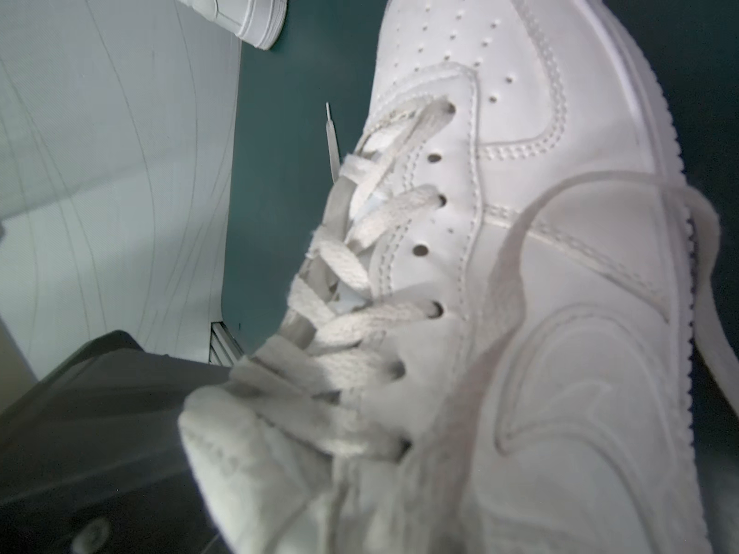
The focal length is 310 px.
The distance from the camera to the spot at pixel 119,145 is 18.2 inches.
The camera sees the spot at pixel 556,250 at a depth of 2.8 inches.
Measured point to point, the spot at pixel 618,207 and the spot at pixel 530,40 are 1.9 inches apart.
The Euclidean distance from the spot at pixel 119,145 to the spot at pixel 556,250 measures 22.8 inches.
